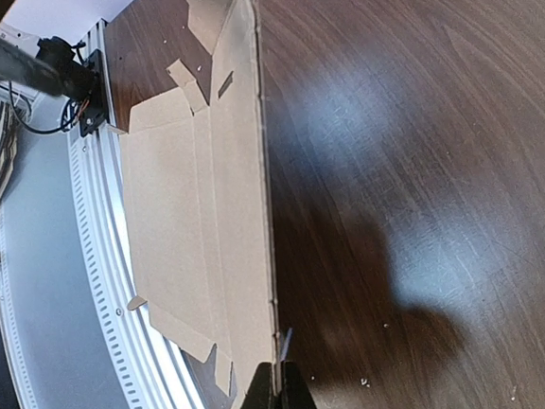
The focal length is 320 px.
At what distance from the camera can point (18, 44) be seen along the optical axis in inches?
13.32

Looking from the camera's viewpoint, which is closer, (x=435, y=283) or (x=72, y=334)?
(x=435, y=283)

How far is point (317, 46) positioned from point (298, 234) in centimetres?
21.0

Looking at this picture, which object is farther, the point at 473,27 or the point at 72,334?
the point at 72,334

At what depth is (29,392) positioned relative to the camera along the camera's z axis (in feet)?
1.477

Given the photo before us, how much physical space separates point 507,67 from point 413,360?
292mm

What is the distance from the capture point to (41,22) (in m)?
0.505

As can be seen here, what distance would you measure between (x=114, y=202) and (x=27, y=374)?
45.0cm

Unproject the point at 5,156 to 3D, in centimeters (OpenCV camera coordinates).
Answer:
(-64.1, -11.5, 57.9)

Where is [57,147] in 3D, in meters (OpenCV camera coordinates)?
(-0.418, -0.111, 0.521)

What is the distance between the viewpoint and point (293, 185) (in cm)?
31.5

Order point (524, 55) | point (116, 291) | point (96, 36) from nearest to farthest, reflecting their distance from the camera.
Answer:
point (524, 55), point (116, 291), point (96, 36)

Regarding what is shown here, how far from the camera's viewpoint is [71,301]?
1.387 feet

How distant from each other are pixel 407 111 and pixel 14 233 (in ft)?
2.503

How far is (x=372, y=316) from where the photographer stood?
10.25 inches

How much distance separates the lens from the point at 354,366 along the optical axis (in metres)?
0.256

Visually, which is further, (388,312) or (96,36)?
(96,36)

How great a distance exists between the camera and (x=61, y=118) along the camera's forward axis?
0.532m

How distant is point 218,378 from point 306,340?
0.111 m

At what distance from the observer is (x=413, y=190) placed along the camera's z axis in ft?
0.870

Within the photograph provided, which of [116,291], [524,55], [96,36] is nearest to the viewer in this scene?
[524,55]

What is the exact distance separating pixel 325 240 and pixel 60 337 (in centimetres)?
46.4

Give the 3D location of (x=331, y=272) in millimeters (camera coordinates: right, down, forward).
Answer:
(53, 61, 283)
